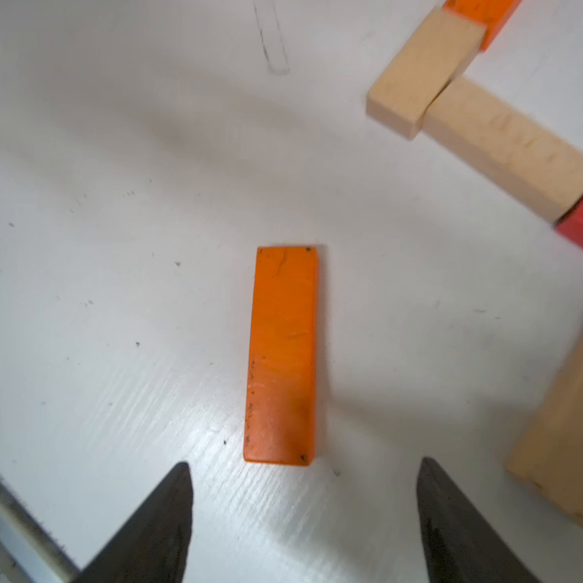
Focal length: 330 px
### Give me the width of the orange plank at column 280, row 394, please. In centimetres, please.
2.8 centimetres.

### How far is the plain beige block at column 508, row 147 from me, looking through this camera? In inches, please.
5.9 inches.

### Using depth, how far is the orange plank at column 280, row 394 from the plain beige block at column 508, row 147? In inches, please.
5.7 inches.

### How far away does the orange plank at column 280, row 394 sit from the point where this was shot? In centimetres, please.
14.0 centimetres.

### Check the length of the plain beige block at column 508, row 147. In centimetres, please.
7.6 centimetres.

